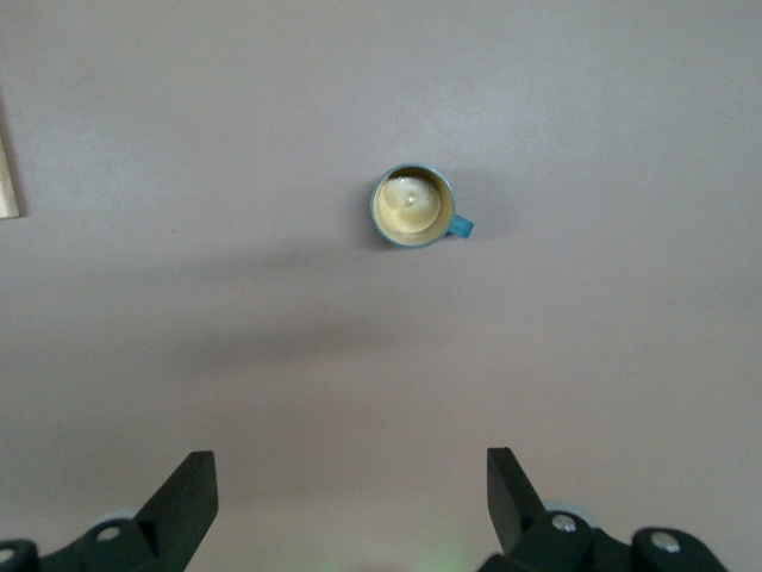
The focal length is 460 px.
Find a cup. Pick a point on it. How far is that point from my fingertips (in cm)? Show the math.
Where the fingertips would meet: pixel (353, 455), depth ≈ 16.4 cm
Cup: pixel (413, 215), depth ≈ 53.7 cm
Ahead = object depth − fingertip depth = 53.7 − 16.4 = 37.3 cm
Right of the fingertips ≈ 4.5 cm
Down from the fingertips ≈ -14.4 cm
Distance = √(ahead² + right² + down²) = √(37.3² + 4.5² + (-14.4)²) = 40.2 cm
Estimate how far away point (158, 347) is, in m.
0.59
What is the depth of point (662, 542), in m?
0.09
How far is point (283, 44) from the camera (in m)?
0.50
